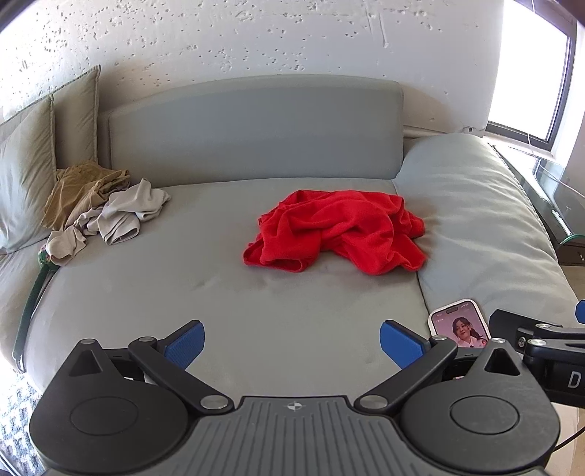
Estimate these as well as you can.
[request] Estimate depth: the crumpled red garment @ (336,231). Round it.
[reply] 43 cm
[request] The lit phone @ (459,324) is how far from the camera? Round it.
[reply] 33 cm
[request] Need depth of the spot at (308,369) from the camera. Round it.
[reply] 32 cm
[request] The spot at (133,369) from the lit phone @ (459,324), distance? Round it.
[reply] 39 cm
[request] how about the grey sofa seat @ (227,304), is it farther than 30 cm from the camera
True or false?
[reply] true
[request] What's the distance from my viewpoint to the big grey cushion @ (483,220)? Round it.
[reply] 41 cm
